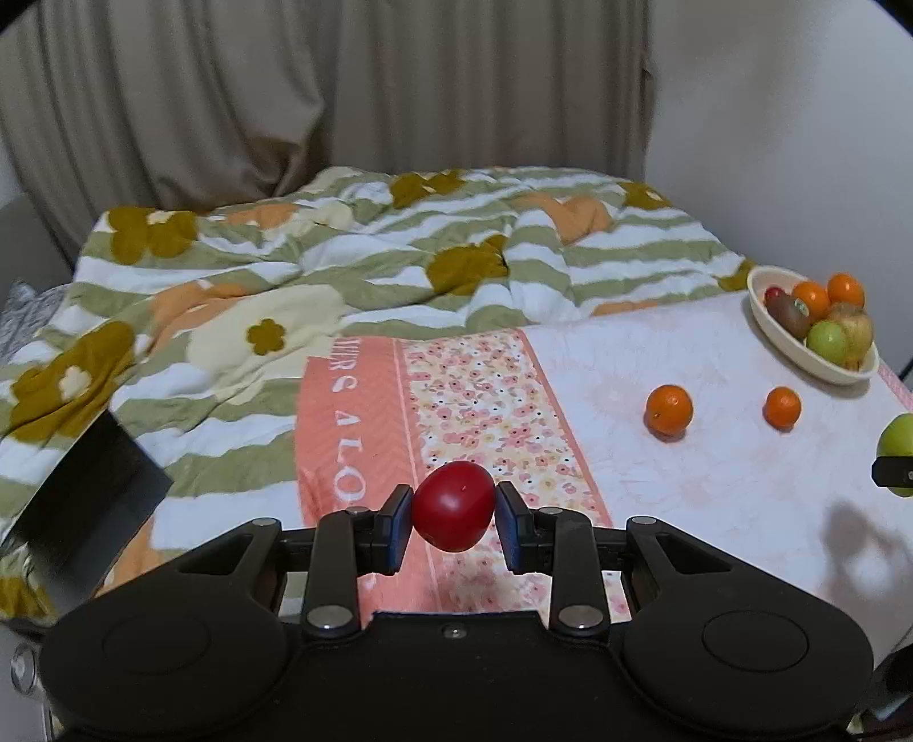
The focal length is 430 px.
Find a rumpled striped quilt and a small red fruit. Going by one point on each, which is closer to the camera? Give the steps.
Rumpled striped quilt: pixel (319, 286), depth ≈ 69.5 cm
Small red fruit: pixel (453, 505), depth ≈ 13.6 cm
Depths: 13.6 < 69.5
Answer: small red fruit
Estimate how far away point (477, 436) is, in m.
0.305
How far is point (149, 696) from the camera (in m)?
0.034
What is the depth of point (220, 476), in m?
0.499
